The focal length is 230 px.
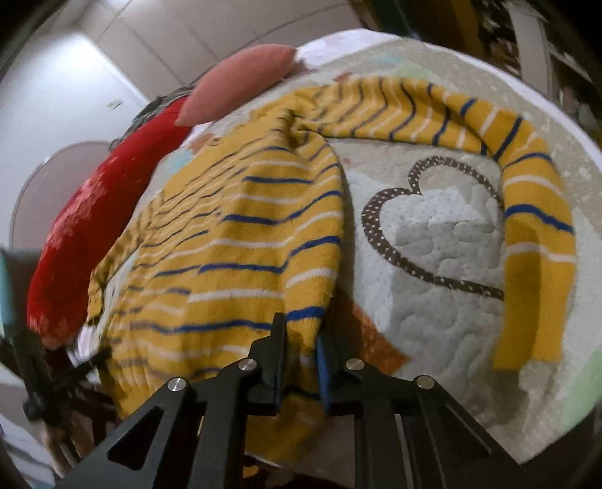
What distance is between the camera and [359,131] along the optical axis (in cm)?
20.3

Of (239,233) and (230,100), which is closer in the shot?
(239,233)

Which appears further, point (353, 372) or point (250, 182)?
point (250, 182)

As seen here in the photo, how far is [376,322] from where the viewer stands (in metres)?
0.122

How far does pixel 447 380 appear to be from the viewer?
0.088m

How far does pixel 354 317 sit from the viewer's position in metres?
0.130

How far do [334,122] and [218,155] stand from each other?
0.216m

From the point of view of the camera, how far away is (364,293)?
0.439ft

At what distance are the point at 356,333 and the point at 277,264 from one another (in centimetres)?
6.9

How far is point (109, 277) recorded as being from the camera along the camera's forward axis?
0.410 m

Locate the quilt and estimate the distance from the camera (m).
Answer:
(433,233), 0.126 m

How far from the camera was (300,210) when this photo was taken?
0.577ft

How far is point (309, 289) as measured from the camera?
127 mm

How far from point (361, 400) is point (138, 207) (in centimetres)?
70.7

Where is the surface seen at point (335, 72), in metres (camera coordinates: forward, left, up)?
(0.373, -0.082, 0.404)

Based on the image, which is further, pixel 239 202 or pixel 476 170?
pixel 239 202

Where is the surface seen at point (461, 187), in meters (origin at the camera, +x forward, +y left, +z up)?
(0.127, -0.116, 0.051)
